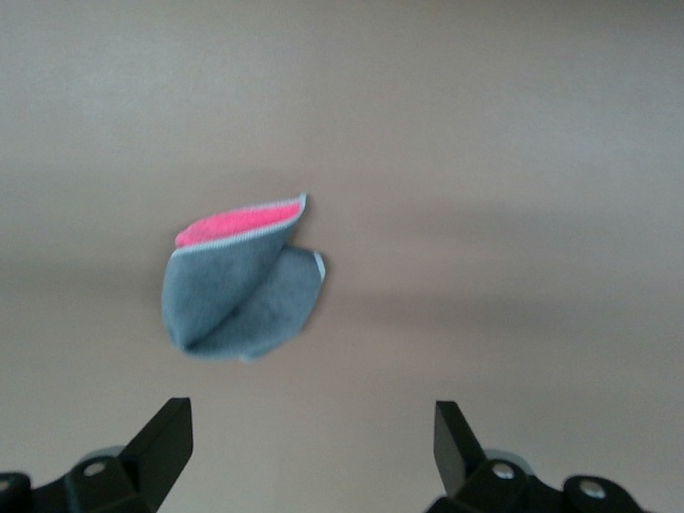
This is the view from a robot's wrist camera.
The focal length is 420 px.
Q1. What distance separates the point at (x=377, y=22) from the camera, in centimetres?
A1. Somewhere near 35.1 centimetres.

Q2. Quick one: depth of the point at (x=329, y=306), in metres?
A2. 0.421 metres or so.

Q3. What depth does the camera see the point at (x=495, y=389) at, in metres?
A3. About 0.447 metres.

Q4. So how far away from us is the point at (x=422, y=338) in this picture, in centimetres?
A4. Its depth is about 43.0 centimetres.

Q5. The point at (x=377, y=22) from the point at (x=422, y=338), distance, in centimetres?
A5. They're about 30.0 centimetres apart.

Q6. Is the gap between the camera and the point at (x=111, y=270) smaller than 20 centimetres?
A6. No

